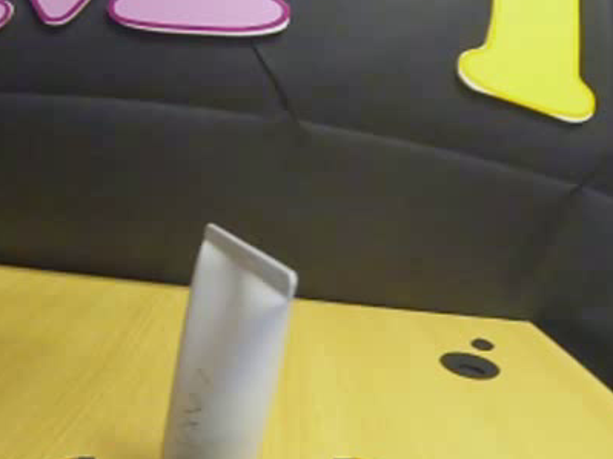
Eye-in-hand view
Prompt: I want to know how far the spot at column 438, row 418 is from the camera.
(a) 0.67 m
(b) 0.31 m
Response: (b) 0.31 m

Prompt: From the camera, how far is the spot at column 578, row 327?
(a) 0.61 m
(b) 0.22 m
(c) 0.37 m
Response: (a) 0.61 m

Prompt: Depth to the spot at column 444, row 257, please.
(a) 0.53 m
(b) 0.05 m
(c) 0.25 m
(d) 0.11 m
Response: (a) 0.53 m

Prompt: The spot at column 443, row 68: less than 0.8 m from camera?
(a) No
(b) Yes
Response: (b) Yes

